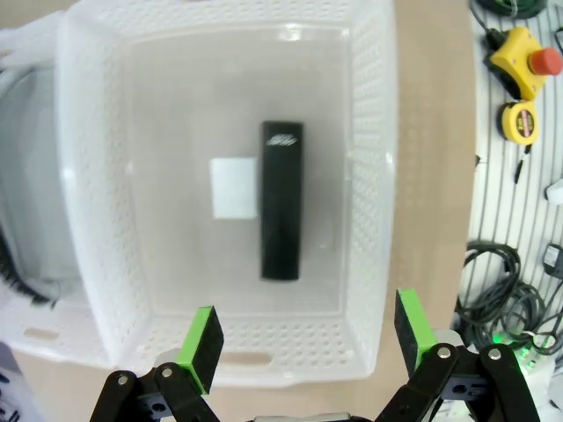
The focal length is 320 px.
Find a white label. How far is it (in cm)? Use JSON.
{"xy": [233, 188], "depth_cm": 25.8}
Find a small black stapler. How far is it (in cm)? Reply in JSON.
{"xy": [281, 200], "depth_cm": 21.5}
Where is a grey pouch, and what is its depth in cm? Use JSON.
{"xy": [26, 176], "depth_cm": 20.1}
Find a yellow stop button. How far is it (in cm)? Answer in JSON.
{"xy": [521, 54], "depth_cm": 29.3}
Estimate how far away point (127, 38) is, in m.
0.214
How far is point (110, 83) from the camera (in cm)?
21.1
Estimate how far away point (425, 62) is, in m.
0.231
